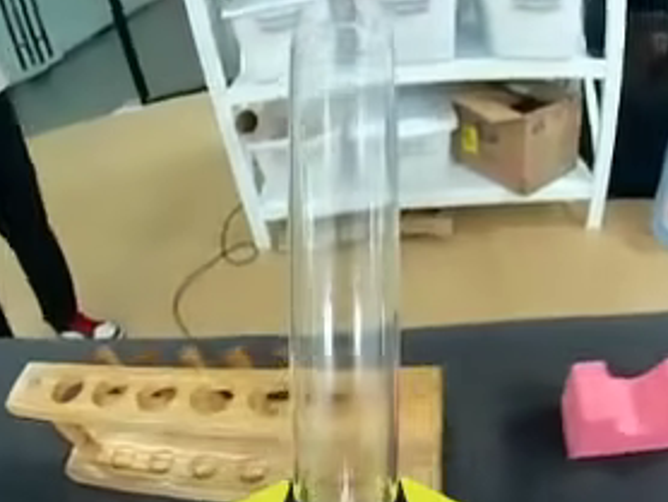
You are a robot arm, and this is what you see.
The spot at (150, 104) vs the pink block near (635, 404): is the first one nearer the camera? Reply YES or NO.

NO

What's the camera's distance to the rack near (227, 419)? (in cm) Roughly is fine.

22

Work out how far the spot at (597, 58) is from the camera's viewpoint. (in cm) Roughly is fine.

124

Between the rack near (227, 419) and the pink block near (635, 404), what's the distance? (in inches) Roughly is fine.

9

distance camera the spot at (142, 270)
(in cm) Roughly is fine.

182

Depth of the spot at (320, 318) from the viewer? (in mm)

98

